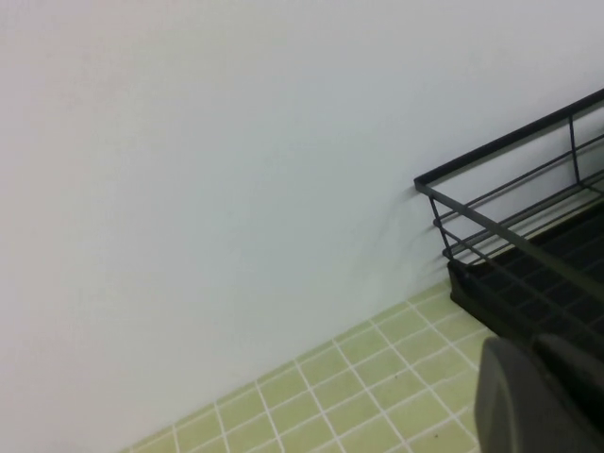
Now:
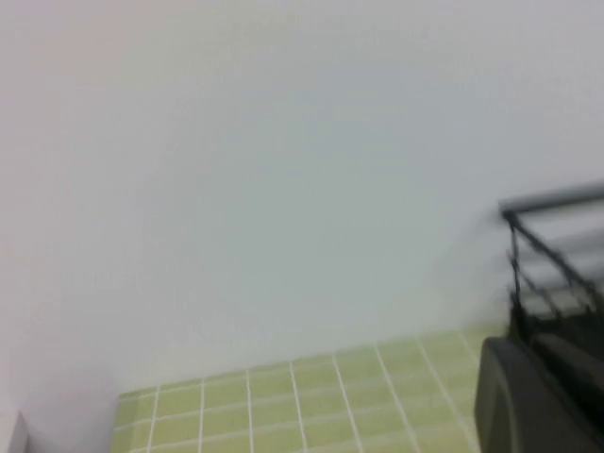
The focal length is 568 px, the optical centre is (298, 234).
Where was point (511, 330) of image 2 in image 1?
[452, 282]
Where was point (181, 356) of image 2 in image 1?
[144, 409]
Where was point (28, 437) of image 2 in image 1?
out of view
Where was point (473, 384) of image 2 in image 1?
[430, 348]
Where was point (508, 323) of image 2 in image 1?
[448, 277]
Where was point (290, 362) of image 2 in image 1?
[255, 381]
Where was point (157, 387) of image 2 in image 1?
[129, 447]
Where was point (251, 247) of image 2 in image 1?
[180, 282]
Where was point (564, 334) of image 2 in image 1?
[501, 274]
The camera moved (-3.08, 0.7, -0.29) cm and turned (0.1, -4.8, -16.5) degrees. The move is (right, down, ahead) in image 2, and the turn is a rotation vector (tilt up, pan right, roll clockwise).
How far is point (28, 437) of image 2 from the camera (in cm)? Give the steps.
Match in image 1: out of view, so can't triangulate
Depth by eye ≈ 63.0 cm
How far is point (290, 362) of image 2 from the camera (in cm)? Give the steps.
Match in image 1: (255, 381)
Lens distortion: small
Corrected for the turn = (255, 381) rotated by (-0.1, 4.8, 16.5) degrees = (262, 370)
Disparity in x = 262 - 290 = -28 px
Pixels from centre = 262 - 298 = -36 px
Depth = (focal length * move right - pixels from centre * move ahead) / disparity = (568 * (-3.08) - (-36) * (-0.29)) / (-28) = (-1749.44 - 10.44) / (-28) = -1759.88 / (-28) = 62.9 cm
